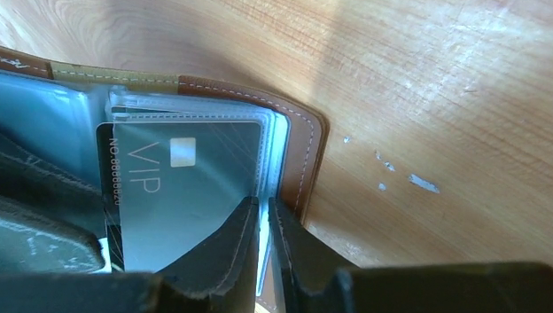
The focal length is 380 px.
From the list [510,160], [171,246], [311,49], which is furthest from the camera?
[171,246]

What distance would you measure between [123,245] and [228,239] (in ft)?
0.209

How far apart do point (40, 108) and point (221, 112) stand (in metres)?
0.064

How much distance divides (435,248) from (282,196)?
0.057m

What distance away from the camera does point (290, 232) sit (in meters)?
0.107

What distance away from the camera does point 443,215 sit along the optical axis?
0.107 m

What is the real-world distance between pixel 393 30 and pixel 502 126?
0.036 metres

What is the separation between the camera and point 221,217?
0.150 m

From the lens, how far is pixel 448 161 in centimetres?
10.1

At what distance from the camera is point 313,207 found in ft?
0.465

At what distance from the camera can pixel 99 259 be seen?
0.121 m

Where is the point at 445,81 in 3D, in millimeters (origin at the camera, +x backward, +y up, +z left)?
(-96, 19, -42)

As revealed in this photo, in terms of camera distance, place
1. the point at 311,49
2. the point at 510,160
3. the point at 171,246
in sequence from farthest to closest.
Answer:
the point at 171,246
the point at 311,49
the point at 510,160

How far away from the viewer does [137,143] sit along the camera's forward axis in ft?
0.423

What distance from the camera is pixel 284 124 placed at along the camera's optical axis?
0.134 m

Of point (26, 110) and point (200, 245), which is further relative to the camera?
point (26, 110)

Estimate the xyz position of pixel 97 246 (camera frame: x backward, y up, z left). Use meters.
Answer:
(-0.121, -0.029, 0.057)

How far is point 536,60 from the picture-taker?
8.1 cm

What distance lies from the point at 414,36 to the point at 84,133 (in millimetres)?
112

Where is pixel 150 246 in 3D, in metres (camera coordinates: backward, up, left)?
(-0.145, -0.035, 0.049)

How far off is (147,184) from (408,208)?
0.088 metres

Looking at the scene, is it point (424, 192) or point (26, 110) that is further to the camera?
point (26, 110)

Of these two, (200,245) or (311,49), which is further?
(311,49)
